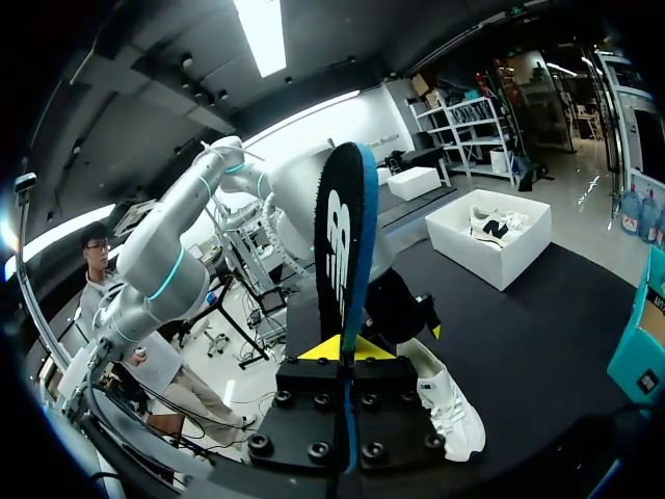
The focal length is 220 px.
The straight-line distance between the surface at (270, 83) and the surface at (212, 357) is 4.88 m.
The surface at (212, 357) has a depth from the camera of 2.27 m.
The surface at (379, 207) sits 1.62 m from the camera.
